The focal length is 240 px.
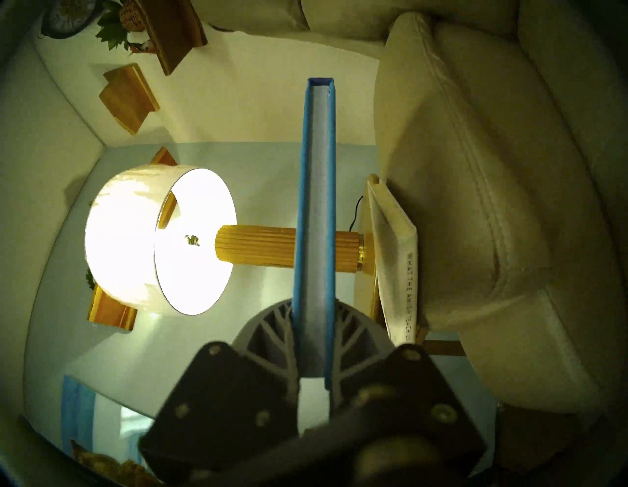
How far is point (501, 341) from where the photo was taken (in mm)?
164

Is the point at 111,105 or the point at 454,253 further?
the point at 111,105

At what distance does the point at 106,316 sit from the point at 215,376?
120.0 cm

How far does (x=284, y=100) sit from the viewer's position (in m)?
1.154

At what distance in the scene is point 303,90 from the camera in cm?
108.6

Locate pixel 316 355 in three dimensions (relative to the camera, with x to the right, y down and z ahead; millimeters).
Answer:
(3, 52, 105)

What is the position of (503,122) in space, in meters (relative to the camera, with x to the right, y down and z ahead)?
(0.163, -0.098, 0.173)

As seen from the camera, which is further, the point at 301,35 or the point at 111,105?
the point at 111,105

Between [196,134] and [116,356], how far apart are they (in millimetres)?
1302

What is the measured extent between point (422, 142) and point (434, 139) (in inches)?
0.68

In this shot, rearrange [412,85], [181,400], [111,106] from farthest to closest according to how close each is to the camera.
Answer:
1. [111,106]
2. [412,85]
3. [181,400]

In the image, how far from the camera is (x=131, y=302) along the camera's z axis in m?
0.617

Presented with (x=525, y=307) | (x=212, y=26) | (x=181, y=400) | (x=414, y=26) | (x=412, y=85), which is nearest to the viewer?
(x=181, y=400)

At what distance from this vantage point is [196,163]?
4.628ft

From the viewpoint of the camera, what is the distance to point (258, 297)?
1.012 meters

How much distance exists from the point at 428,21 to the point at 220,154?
1.367m

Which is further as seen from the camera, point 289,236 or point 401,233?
point 289,236

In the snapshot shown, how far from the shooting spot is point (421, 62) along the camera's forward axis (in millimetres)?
213

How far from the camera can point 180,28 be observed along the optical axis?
78.4 centimetres

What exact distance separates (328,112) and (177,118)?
155.0cm

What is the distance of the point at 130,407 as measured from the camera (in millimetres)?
827

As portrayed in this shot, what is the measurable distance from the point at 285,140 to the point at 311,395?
1311 millimetres

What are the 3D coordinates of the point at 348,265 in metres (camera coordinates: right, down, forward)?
(0.105, 0.074, 0.654)
